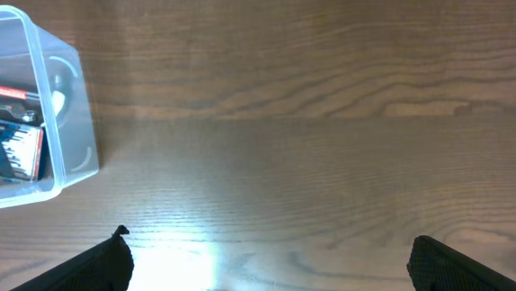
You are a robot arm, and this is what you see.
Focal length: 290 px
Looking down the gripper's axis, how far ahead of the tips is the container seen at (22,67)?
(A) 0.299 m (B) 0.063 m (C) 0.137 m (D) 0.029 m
A
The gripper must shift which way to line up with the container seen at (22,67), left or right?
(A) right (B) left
B
